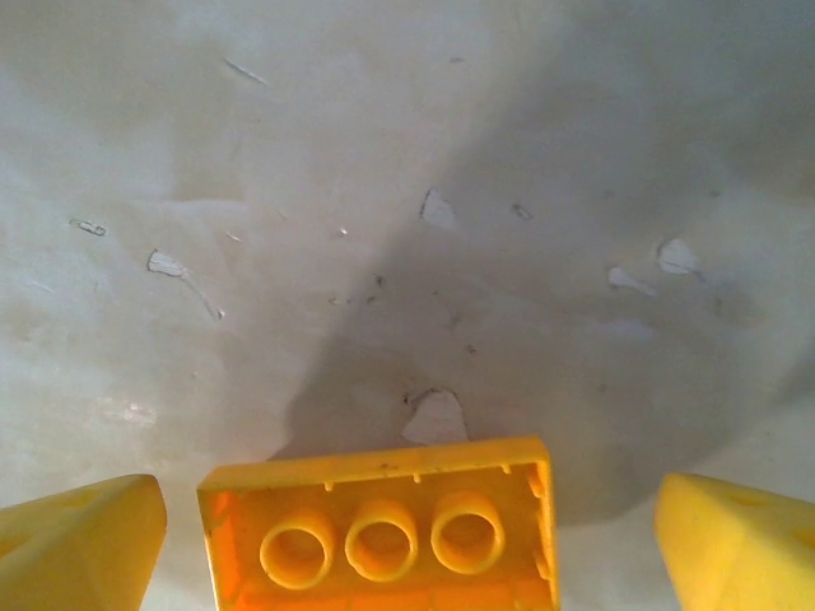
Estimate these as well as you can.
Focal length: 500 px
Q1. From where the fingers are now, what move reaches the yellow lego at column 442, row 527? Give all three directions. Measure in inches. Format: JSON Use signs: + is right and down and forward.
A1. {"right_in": 0.2, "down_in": 0.1, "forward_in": -0.2}

